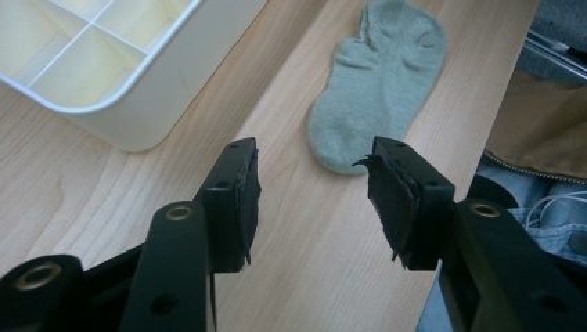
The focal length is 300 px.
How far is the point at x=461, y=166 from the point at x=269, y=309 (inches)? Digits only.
7.0
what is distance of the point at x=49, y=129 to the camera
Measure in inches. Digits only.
8.4
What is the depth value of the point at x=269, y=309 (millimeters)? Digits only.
192
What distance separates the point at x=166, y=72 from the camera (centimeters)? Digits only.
17.1
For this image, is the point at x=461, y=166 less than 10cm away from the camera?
no
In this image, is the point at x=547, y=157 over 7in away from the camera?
yes
